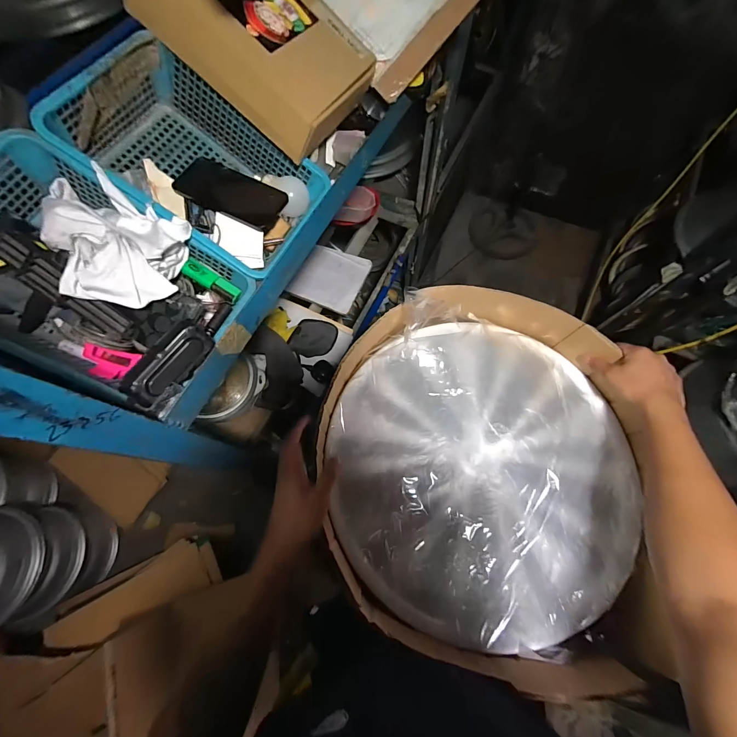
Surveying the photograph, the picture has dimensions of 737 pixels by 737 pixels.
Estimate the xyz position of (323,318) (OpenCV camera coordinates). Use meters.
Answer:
(-0.146, -0.162, 1.052)

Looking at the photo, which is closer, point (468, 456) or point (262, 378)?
point (468, 456)

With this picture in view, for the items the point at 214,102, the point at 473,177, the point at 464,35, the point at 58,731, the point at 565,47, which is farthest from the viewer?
the point at 473,177

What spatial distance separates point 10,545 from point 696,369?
2302 mm

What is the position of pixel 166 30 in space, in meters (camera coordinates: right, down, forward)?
(-0.262, -0.438, 0.418)

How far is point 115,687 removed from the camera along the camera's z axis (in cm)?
87.6

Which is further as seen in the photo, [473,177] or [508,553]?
[473,177]

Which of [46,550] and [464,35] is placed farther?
[46,550]

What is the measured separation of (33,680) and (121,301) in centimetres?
146.3

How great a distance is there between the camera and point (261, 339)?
2.992ft

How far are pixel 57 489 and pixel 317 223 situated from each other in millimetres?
2059

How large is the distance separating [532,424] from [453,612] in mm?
317

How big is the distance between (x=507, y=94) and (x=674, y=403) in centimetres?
206.8

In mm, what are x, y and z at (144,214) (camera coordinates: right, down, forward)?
(-279, -191, 401)

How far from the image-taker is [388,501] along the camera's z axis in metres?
0.52

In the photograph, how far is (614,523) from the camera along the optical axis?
0.52m

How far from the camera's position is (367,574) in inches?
19.03

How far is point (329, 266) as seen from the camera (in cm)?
110.9

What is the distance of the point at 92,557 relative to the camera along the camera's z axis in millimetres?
1414

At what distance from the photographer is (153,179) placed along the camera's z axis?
0.48 metres

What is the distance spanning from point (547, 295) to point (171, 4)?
2.02 meters

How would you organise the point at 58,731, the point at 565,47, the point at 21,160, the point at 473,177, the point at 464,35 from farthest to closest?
the point at 473,177
the point at 565,47
the point at 58,731
the point at 464,35
the point at 21,160

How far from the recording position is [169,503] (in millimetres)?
1573
